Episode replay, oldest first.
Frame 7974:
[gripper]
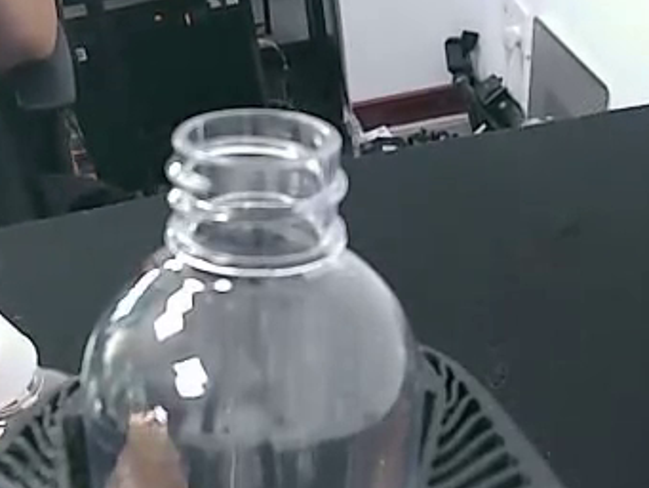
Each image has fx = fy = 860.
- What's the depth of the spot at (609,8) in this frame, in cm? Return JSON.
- {"result_cm": 102}
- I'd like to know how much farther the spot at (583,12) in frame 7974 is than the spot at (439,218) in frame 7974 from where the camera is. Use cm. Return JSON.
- {"result_cm": 69}
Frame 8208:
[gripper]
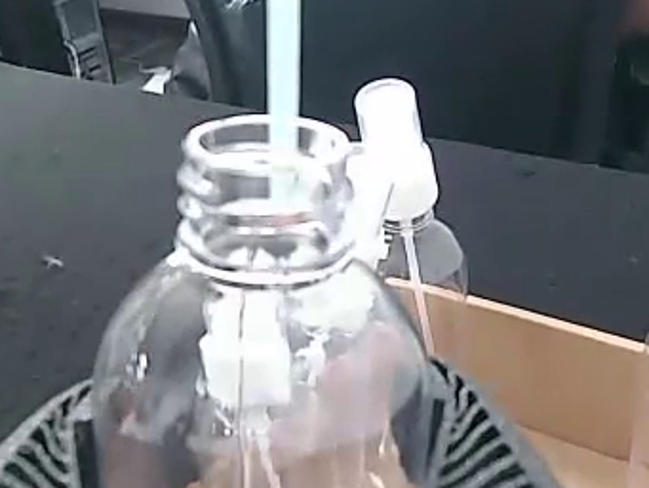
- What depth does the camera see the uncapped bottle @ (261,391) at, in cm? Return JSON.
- {"result_cm": 10}
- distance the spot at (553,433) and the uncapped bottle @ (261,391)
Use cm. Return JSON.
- {"result_cm": 25}
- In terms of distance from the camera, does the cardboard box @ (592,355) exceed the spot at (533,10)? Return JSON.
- {"result": false}
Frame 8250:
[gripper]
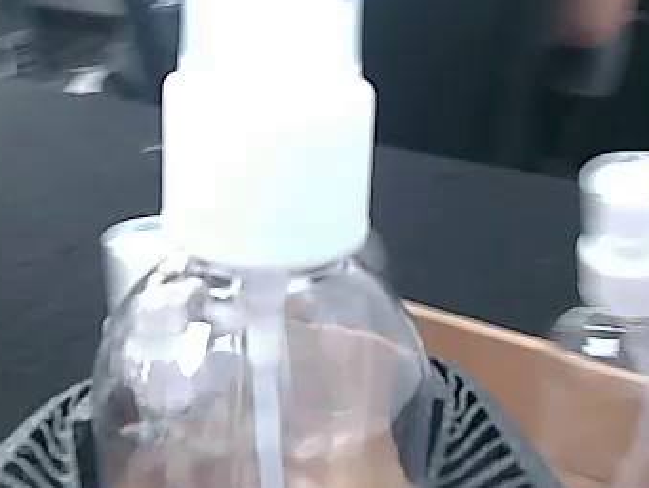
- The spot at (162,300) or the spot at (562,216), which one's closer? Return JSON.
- {"result": "spot at (162,300)"}
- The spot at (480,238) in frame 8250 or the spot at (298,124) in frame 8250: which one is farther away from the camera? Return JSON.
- {"result": "spot at (480,238) in frame 8250"}
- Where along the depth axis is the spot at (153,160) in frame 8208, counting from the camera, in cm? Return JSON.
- {"result_cm": 52}
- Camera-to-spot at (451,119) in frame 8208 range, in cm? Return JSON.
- {"result_cm": 75}
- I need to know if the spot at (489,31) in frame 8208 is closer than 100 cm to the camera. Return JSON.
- {"result": true}
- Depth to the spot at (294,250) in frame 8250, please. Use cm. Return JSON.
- {"result_cm": 10}
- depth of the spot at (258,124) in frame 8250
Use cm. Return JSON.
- {"result_cm": 9}
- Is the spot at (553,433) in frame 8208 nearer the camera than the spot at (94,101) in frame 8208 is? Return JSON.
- {"result": true}
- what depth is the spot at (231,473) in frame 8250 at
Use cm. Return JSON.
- {"result_cm": 10}
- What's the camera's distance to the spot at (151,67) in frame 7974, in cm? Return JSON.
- {"result_cm": 143}
